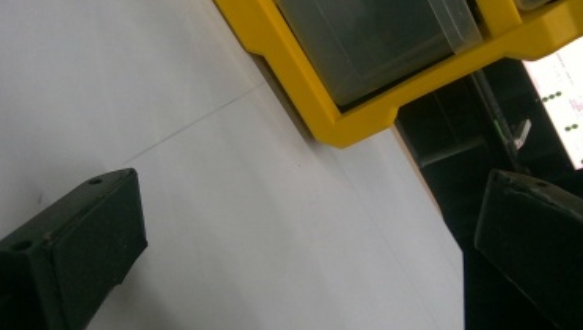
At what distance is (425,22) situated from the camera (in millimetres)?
165

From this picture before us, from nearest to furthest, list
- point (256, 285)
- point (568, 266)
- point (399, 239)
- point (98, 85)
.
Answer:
point (568, 266), point (98, 85), point (256, 285), point (399, 239)

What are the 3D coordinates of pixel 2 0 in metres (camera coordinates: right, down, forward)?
(-0.087, -0.050, 0.101)

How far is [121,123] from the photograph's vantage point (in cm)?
11.7

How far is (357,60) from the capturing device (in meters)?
0.185

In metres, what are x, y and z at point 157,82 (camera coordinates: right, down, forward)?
(-0.054, -0.034, 0.137)

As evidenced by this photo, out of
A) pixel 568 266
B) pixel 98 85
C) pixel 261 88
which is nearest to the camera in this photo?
pixel 568 266

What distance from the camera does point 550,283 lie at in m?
0.073

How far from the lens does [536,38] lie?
0.474 feet

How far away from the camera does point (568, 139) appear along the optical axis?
4.563ft

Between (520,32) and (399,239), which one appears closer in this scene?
(520,32)

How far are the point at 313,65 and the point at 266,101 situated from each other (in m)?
0.034

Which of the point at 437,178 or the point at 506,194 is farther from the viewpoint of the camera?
the point at 437,178

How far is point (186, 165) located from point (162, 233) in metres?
0.030

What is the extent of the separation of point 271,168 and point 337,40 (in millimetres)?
78

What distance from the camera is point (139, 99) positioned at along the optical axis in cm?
12.7

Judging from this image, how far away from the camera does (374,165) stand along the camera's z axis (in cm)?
29.0

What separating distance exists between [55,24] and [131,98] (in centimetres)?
3.2

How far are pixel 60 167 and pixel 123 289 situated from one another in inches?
1.58

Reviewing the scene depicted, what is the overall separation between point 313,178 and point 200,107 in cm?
8.3

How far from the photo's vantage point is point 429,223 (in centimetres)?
35.0

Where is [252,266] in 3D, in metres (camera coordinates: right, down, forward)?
(-0.016, 0.042, 0.141)

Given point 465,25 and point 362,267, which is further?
point 362,267
